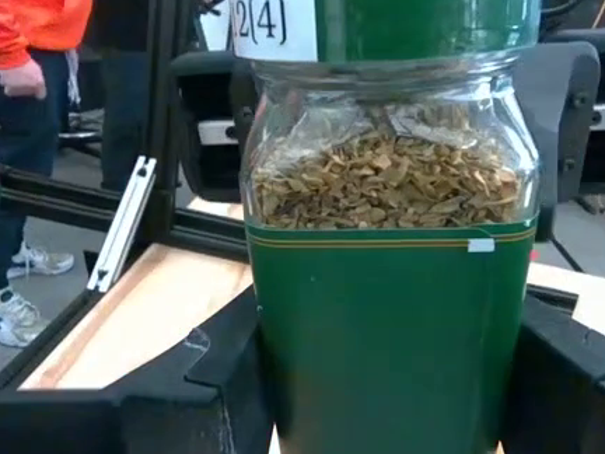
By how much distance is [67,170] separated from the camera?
2.578 meters

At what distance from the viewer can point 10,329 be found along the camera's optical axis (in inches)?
58.40

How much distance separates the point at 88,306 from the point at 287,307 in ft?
1.419

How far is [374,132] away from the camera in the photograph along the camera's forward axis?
0.191 ft

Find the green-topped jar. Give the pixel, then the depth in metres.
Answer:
(387, 236), 0.063 metres

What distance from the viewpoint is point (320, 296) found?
68 millimetres

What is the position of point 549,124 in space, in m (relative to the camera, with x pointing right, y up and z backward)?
(0.073, 0.030, -0.128)

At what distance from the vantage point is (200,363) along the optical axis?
0.217ft

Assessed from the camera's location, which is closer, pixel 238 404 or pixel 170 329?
pixel 238 404

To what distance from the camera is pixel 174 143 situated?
52.5 centimetres

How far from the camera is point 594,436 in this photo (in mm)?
59

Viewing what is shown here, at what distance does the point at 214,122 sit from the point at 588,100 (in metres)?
0.141

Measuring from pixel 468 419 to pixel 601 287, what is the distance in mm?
764

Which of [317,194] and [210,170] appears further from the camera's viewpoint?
[210,170]

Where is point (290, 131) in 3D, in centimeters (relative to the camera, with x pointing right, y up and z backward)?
(-0.1, 1.3, -6.2)

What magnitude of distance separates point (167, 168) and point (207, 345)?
1.609ft

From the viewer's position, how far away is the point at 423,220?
6.1 cm
